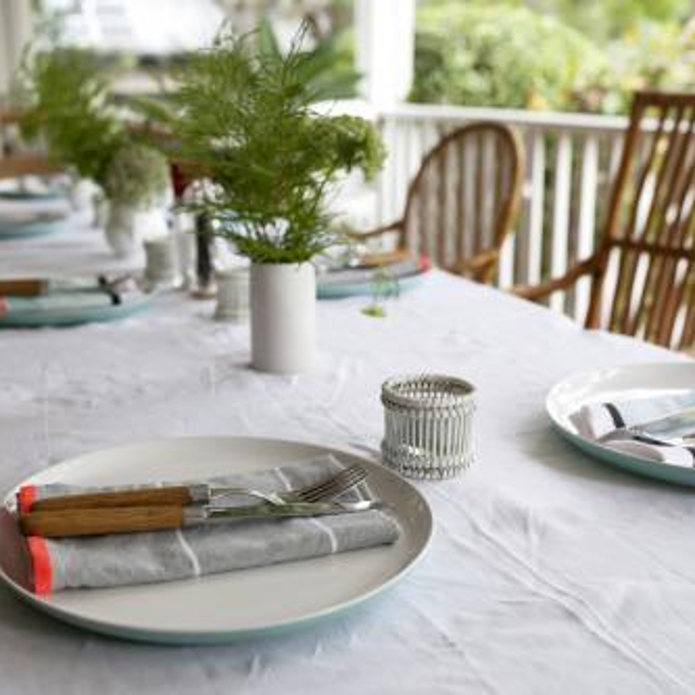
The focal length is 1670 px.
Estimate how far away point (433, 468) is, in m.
1.19
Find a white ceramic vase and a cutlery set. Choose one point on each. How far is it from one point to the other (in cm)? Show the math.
White ceramic vase: at (282, 316), depth ≈ 145.6 cm
Cutlery set: at (182, 508), depth ≈ 106.3 cm
Offset in the image plane ≈ 14.2 cm
Depth offset = 145.6 - 106.3 = 39.3 cm
Total distance = sqrt(offset in the image plane^2 + depth offset^2) = sqrt(14.2^2 + 39.3^2) = 41.8 cm
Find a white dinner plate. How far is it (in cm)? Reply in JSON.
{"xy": [243, 587], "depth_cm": 101.4}
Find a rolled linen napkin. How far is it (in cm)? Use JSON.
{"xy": [197, 539], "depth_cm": 104.7}
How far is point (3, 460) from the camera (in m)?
1.25
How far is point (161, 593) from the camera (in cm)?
100.6
